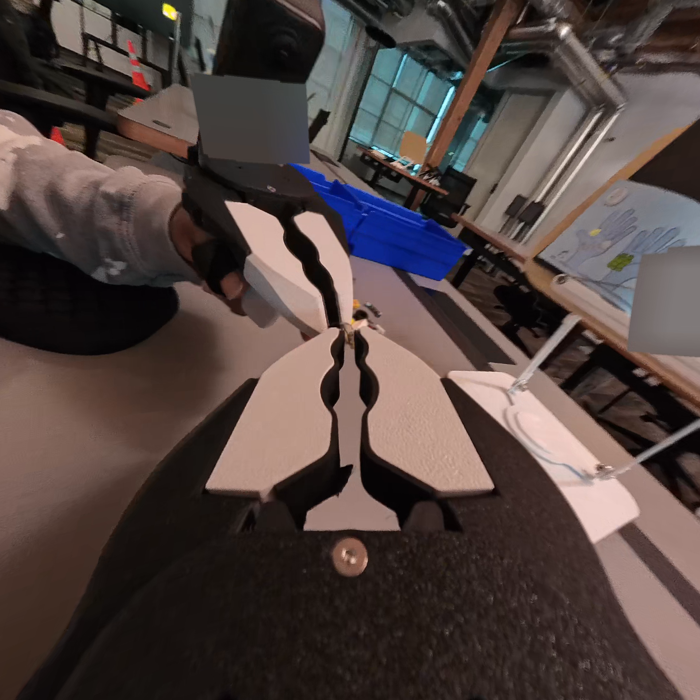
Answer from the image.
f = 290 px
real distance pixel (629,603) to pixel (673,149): 18in.
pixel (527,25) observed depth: 131in.
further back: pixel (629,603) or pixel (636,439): Pixel (636,439).
